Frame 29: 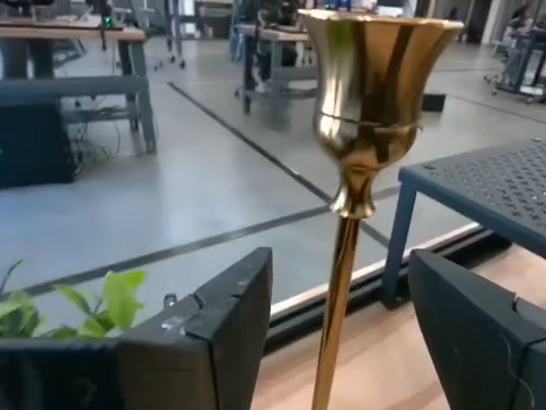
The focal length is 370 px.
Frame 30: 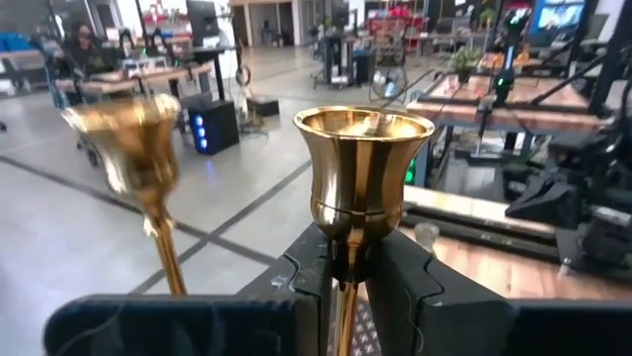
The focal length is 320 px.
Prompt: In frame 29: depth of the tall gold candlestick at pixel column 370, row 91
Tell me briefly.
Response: Close to 9 centimeters.

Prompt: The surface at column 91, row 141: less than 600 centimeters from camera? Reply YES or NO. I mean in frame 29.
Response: YES

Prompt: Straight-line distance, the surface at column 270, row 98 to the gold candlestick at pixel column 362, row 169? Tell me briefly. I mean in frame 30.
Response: Around 532 centimeters.

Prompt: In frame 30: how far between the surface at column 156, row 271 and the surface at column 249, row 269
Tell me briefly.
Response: Looks like 55 centimeters.

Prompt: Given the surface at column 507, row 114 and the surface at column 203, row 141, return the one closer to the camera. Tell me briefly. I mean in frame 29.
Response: The surface at column 203, row 141 is the nearer one.

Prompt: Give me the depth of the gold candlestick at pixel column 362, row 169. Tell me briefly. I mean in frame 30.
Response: The gold candlestick at pixel column 362, row 169 sits about 8 centimeters away.

